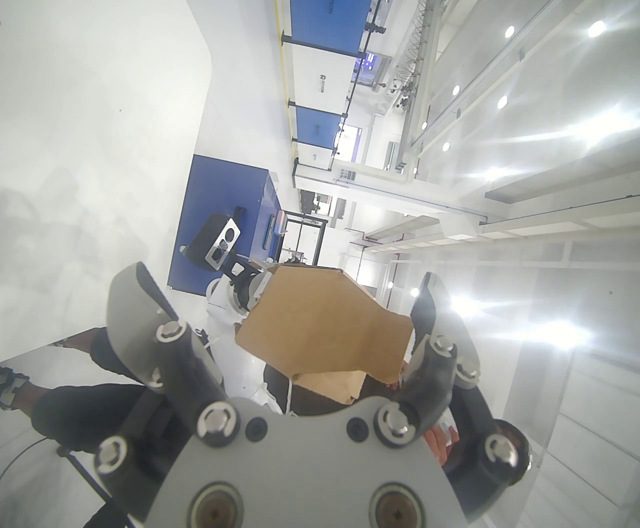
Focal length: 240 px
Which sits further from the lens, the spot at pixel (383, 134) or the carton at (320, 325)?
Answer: the spot at pixel (383, 134)
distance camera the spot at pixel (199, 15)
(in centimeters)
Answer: 138.7 centimeters
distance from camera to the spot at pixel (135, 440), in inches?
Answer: 2.4 inches
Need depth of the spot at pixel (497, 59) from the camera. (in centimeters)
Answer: 360.0 centimeters
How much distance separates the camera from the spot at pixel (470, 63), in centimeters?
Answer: 438.4 centimeters
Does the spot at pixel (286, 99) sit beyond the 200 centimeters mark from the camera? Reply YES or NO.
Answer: YES
